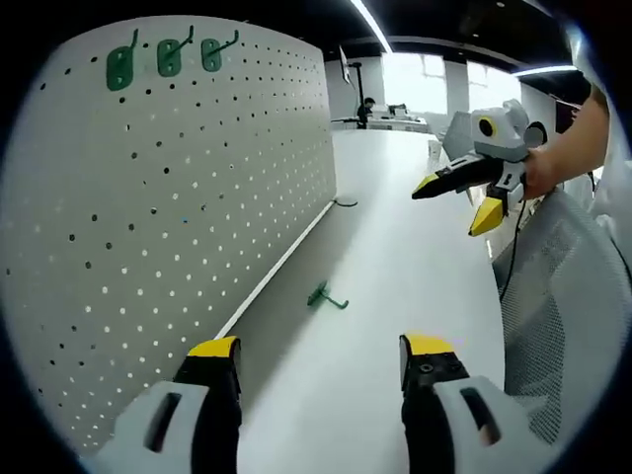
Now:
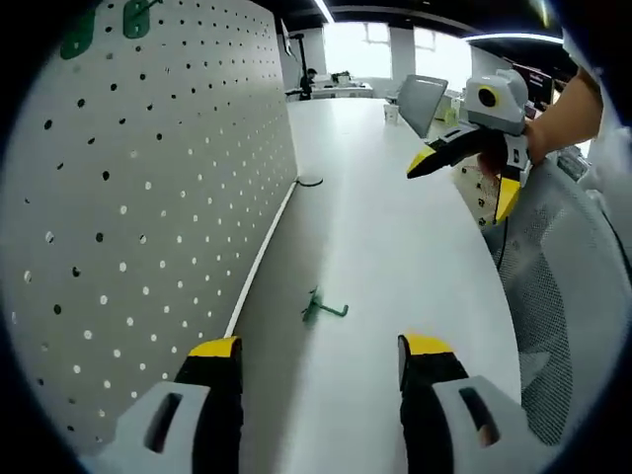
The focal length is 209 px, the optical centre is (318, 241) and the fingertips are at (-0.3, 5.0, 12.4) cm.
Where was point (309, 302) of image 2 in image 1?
[315, 290]
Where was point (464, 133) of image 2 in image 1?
[469, 163]
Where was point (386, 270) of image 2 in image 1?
[392, 278]
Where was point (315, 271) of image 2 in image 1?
[329, 269]
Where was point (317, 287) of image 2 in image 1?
[327, 282]
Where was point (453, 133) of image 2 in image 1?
[459, 162]
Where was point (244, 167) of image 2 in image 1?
[278, 184]
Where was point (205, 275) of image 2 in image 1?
[218, 271]
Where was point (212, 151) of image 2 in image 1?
[250, 168]
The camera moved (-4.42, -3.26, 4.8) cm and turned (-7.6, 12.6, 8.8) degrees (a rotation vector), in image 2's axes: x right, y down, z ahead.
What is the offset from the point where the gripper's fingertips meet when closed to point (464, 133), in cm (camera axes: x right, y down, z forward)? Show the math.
In image 1: (469, 163)
Lens distortion: too large to triangulate
Estimated depth: about 17.6 cm
Right of the camera: about 17.1 cm
Down from the camera: about -12.5 cm
Offset = (right, down, depth) - fingertips = (17.1, -12.5, 17.6) - (-0.3, 5.0, 12.4) = (17.4, -17.5, 5.2) cm
Between the fingers? no
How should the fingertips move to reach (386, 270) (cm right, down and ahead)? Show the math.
In image 1: (392, 278)
Lens distortion: small
Corrected for the turn = (392, 278) rotated by (7.6, -12.6, -8.8) degrees = (345, 241)
Parallax in x = 345 - 386 = -41 px
Pixels from centre = 345 - 318 = 27 px
Depth = (focal length * move right - pixels from centre * move ahead) / parallax = (209 * (-4.42) - 27 * 4.8) / (-41) = (-923.78 - 129.6) / (-41) = -1053.38 / (-41) = 25.7 cm
Right of the camera: about 8.7 cm
Down from the camera: about 3.7 cm
Offset = (right, down, depth) - fingertips = (8.7, 3.7, 25.7) - (-0.3, 5.0, 12.4) = (9.0, -1.3, 13.3) cm
Between the fingers? no
